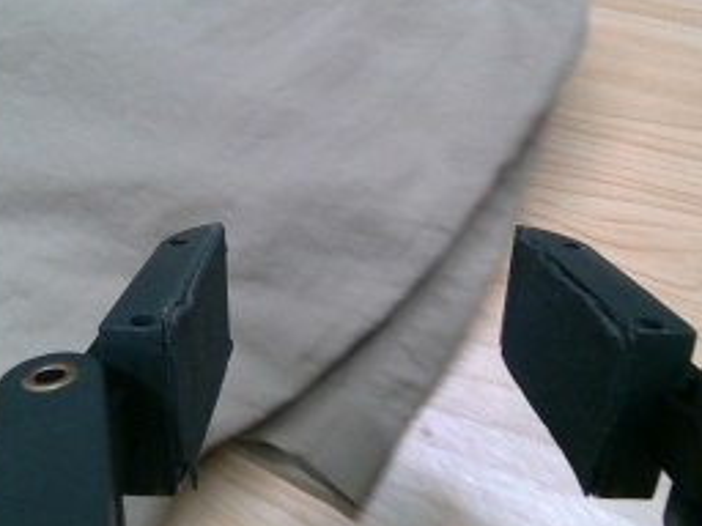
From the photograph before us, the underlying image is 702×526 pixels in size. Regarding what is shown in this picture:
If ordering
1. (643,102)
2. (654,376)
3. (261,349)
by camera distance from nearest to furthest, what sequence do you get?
(654,376)
(261,349)
(643,102)

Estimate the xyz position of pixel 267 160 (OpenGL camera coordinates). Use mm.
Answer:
(-21, 26, -150)

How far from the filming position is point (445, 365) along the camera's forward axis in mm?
151

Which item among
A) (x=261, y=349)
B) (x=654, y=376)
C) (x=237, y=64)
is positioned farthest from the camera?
(x=237, y=64)

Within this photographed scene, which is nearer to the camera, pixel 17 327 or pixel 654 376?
pixel 654 376

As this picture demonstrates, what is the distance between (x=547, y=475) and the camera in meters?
0.13

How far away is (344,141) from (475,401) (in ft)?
0.24

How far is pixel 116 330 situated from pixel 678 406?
6.7 centimetres

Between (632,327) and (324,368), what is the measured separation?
79 millimetres

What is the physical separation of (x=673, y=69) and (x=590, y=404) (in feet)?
0.63

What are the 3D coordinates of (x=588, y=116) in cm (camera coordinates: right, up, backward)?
(8.2, 5.1, -20.9)

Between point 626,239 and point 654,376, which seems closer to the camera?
point 654,376

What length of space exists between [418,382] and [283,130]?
72 mm

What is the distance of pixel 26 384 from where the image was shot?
6.5 cm

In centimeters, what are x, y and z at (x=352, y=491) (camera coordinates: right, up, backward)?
(0.0, -4.9, -12.9)

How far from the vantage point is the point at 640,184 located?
0.19 meters

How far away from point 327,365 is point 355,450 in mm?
20

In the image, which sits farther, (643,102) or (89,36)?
(643,102)

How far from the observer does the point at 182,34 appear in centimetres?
16.5

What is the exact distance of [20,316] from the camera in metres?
0.15

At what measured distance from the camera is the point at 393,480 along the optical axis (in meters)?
0.13

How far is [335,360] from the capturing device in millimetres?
139

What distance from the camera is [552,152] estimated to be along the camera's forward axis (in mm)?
198
